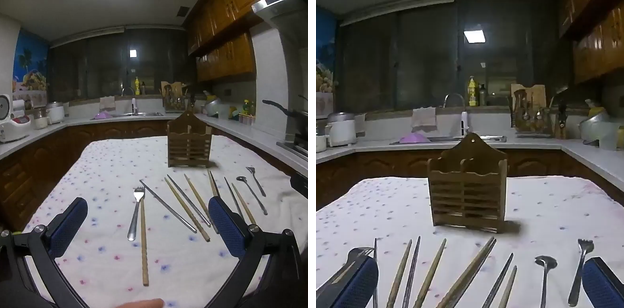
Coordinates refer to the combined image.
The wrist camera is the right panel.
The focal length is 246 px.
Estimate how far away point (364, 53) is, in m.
2.076
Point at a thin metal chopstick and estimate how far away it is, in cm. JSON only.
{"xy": [376, 304], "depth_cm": 26.6}
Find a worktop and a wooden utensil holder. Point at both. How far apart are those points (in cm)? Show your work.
Worktop: at (553, 200), depth ≈ 62.0 cm
Wooden utensil holder: at (468, 192), depth ≈ 46.3 cm
Gap in the image plane ≈ 21.7 cm
Depth gap = 62.0 − 46.3 = 15.7 cm
Straight-line distance = √(gap in the image plane² + depth gap²) = √(21.7² + 15.7²) = 26.8 cm
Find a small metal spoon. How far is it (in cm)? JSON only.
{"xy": [542, 299], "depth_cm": 27.8}
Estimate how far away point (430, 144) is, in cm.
152.0
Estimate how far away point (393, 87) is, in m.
2.150
